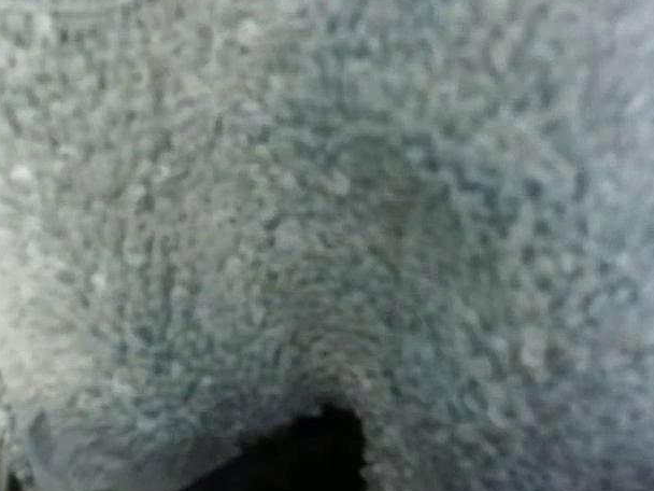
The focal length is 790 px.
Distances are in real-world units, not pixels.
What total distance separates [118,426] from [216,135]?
4.8cm

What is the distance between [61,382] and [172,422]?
18 mm

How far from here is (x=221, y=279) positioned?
0.397 feet

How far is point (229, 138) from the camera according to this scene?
0.378 ft

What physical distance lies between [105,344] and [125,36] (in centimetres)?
4.5

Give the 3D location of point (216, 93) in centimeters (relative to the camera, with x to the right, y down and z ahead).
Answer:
(-1.5, -2.1, 11.2)

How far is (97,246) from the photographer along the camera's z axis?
0.381ft

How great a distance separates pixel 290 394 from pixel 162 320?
24 mm

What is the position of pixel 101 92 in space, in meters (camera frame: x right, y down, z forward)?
(-0.030, -0.021, 0.110)

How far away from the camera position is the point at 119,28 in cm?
10.7

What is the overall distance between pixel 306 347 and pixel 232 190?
0.028m

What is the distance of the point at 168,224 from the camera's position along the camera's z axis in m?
0.117

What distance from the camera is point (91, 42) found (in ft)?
0.353

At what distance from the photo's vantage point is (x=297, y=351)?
128 millimetres

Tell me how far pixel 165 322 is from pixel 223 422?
20 millimetres

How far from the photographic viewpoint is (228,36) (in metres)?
0.109

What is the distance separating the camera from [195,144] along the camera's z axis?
4.50 inches

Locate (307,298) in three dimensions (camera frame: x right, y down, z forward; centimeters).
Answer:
(-0.3, 0.8, 12.4)
